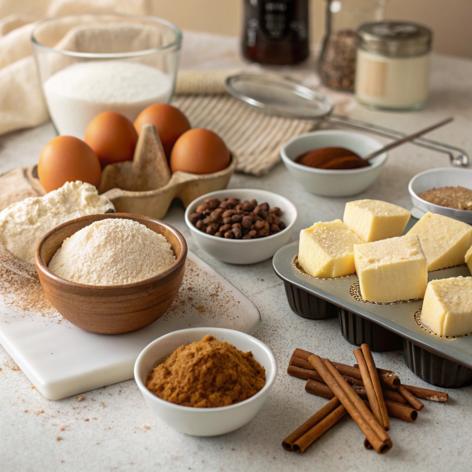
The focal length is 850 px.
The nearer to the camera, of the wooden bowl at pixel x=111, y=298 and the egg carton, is the wooden bowl.
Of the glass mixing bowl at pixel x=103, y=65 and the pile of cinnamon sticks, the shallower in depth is the pile of cinnamon sticks.
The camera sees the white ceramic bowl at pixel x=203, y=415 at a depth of 19.2in.
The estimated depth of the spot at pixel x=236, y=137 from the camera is 36.9in.
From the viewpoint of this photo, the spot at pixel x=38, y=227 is 25.3in away.
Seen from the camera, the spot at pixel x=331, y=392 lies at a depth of 21.4in.
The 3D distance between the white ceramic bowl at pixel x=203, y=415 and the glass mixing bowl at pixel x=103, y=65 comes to 18.6in.
